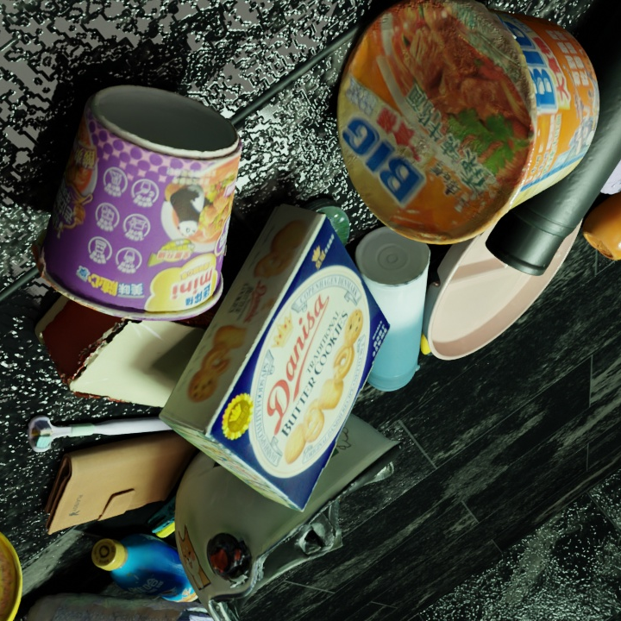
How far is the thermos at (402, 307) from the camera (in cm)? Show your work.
Opposite edges: (395, 231), (378, 389)
Real size across the view: about 15.3 cm
Size in the image = sqrt((395 - 378)^2 + (389 - 231)^2) = 159 px
Focal length: about 790 px
Depth = focal length * real size / size in the image = 790 * 15.3 / 159 = 76.0 cm
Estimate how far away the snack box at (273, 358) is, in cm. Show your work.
Opposite edges: (328, 218), (200, 451)
Real size across the view: about 20.6 cm
Size in the image = sqrt((328 - 200)^2 + (451 - 218)^2) = 266 px
Depth = focal length * real size / size in the image = 790 * 20.6 / 266 = 61.2 cm
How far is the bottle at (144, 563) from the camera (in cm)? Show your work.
Opposite edges: (91, 557), (187, 577)
Real size across the view: about 11.2 cm
Size in the image = sqrt((187 - 91)^2 + (577 - 557)^2) = 98 px
Depth = focal length * real size / size in the image = 790 * 11.2 / 98 = 90.3 cm
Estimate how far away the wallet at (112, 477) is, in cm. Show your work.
Opposite edges: (49, 495), (192, 456)
Real size across the view: about 14.1 cm
Size in the image = sqrt((192 - 49)^2 + (495 - 456)^2) = 148 px
Depth = focal length * real size / size in the image = 790 * 14.1 / 148 = 75.3 cm
